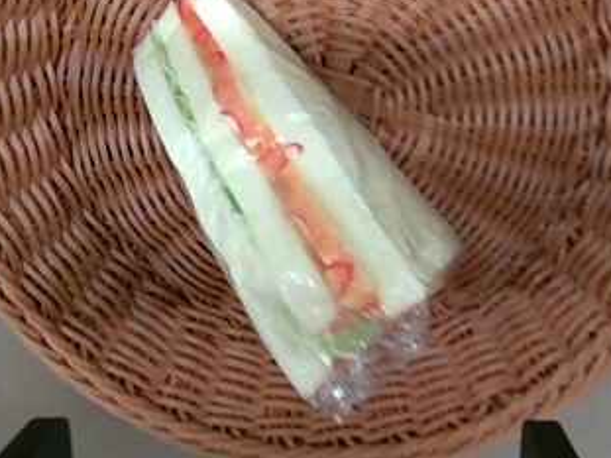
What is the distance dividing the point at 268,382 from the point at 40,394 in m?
0.12

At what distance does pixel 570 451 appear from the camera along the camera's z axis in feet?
0.43

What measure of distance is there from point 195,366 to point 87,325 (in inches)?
1.89

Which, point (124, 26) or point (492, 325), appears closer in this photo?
point (124, 26)

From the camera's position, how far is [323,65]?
29.9cm

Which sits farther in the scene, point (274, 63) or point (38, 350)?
point (38, 350)

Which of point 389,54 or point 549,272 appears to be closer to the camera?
point 389,54

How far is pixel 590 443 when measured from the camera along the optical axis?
0.37 meters

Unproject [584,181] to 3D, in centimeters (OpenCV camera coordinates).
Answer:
(11.7, -2.0, 31.0)

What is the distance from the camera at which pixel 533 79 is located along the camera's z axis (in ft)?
0.96

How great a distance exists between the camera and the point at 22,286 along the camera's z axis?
305 millimetres

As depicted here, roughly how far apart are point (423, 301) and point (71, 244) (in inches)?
6.69

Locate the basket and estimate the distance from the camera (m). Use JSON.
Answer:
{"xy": [570, 38], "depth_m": 0.288}

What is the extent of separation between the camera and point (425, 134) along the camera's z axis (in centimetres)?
30.6

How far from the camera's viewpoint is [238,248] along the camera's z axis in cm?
23.5

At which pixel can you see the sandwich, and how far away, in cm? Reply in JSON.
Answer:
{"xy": [285, 187], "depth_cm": 23.2}

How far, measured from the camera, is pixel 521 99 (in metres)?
0.30

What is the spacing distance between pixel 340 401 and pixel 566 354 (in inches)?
4.89

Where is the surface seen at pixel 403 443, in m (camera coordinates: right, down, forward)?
(0.041, 0.087, 0.315)
